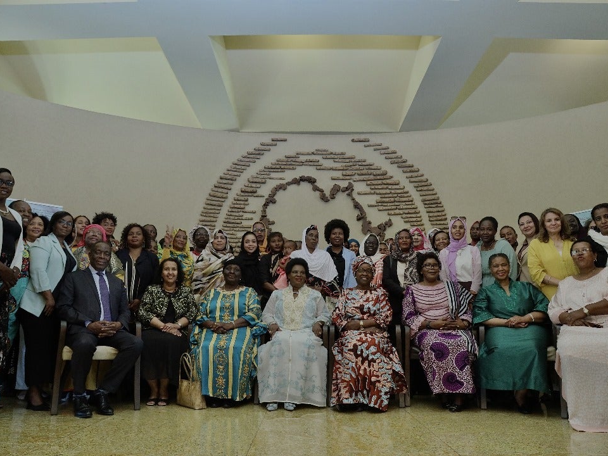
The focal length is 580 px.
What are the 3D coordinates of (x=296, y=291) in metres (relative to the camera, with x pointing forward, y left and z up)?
(4.72, 0.06, -0.52)

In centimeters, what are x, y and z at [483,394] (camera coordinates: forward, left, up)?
(422, -131, -121)

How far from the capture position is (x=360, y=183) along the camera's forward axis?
8.61m

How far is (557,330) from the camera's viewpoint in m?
4.19

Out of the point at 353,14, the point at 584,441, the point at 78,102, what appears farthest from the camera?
the point at 78,102

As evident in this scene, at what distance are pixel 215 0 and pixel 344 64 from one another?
268 cm

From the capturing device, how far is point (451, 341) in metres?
4.24

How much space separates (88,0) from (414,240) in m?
5.10

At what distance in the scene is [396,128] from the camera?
10.2m

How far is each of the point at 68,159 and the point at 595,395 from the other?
6.85 meters

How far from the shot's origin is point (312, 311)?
4.61m

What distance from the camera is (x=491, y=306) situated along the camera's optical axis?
176 inches

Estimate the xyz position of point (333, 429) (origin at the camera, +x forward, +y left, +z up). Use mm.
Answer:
(3515, -179, -1228)

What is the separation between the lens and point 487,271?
16.5 ft

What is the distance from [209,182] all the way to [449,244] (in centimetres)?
425

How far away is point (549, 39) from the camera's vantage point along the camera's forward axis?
8.64 meters

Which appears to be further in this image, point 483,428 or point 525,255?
point 525,255

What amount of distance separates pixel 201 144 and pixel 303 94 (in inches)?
84.1

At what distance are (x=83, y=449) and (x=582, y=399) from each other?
297 cm

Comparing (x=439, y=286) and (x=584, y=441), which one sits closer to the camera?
(x=584, y=441)

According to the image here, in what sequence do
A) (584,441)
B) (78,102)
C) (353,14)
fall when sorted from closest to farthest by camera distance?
(584,441)
(353,14)
(78,102)

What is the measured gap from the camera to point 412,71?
936 centimetres

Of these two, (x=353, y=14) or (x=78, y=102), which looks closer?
(x=353, y=14)
